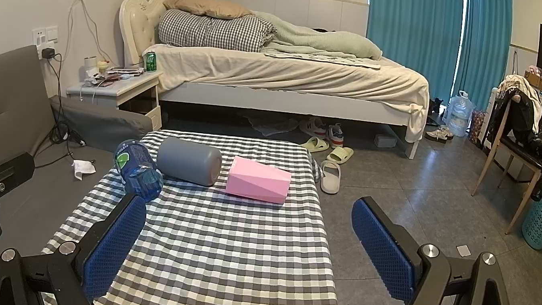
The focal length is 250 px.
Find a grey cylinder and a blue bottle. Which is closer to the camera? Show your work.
Grey cylinder: pixel (191, 161), depth ≈ 40.2 cm
Blue bottle: pixel (135, 165), depth ≈ 34.9 cm
Compare the depths: 34.9 < 40.2
Answer: blue bottle
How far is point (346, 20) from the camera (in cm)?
260.9
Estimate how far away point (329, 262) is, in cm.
27.9
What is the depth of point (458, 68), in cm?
251.1
